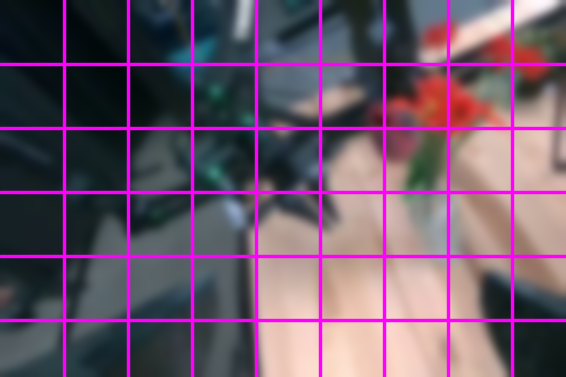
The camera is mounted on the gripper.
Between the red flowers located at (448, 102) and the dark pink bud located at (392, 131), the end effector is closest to the dark pink bud.
